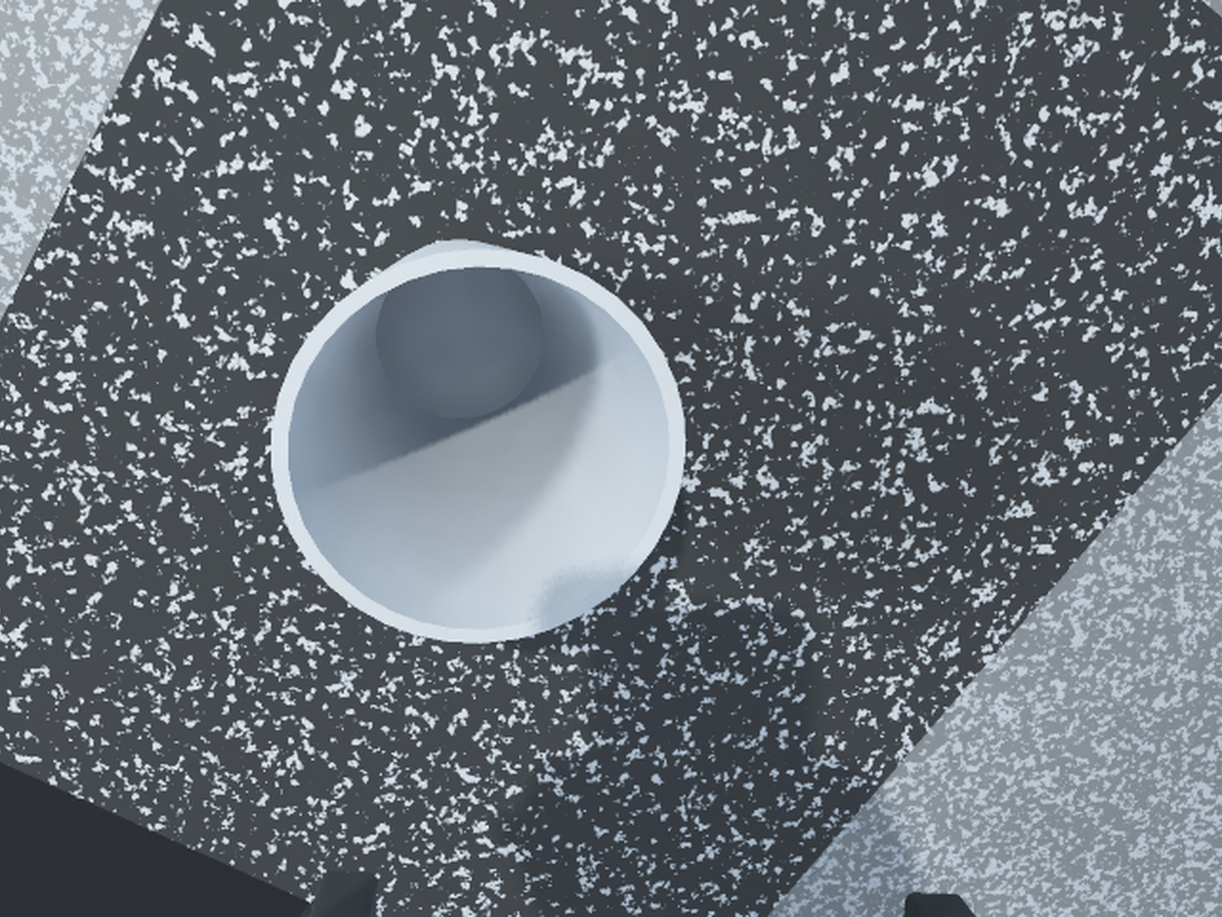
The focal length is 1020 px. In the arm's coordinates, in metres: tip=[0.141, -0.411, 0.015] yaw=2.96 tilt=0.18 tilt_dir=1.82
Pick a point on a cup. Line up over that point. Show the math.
Cup: pixel (478, 444)
Spot straight below the gripper: (537, 532)
Gap right in the picture ≈ -0.011 m
Gap up in the picture ≈ 0.002 m
Picture right, in the arm's axes = (cos(yaw), sin(yaw)) = (cos(2.96), sin(2.96)) = (-0.984, 0.181)
Picture up, in the arm's axes = (-sin(yaw), cos(yaw)) = (-0.181, -0.984)
Move = gap right · picture right + gap up · picture up = -0.011 · (-0.984, 0.181) + 0.002 · (-0.181, -0.984) = (0.010, -0.004) m
Goal = tip + move = (0.141, -0.411) + (0.010, -0.004) = (0.151, -0.415) m
Distance to move = √(0.010² + (-0.004)²) = 0.011 m
Already lined up (within 0.02 m)? 0.011 < 0.02, so yes
